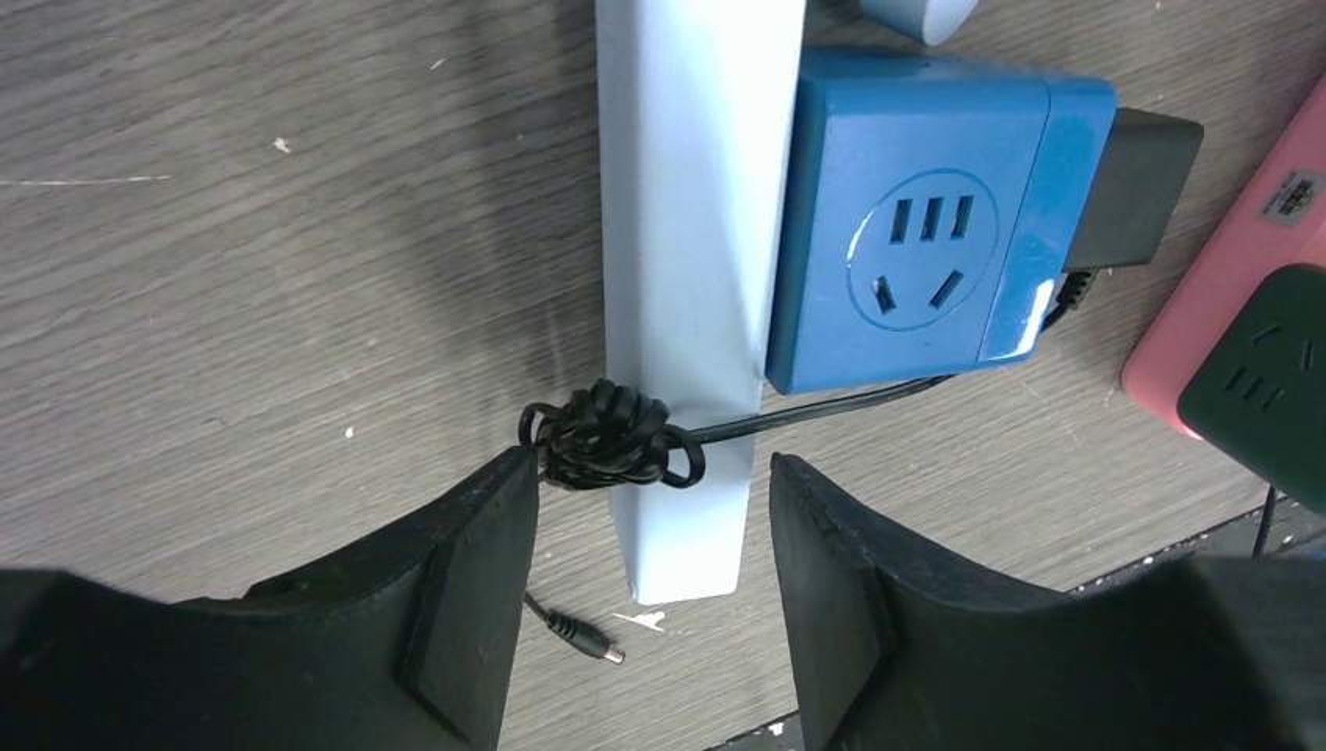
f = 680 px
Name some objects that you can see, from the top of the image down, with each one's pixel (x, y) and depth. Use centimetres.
white rectangular box: [696, 97]; 10.5 cm
black power adapter: [1146, 161]; 14.8 cm
blue power socket: [932, 208]; 12.1 cm
pink power strip: [1278, 221]; 20.4 cm
black bundled cable: [1075, 287]; 17.9 cm
dark green plug adapter: [1257, 398]; 19.0 cm
black bundled cable: [609, 434]; 12.8 cm
black bundled cable: [582, 636]; 23.4 cm

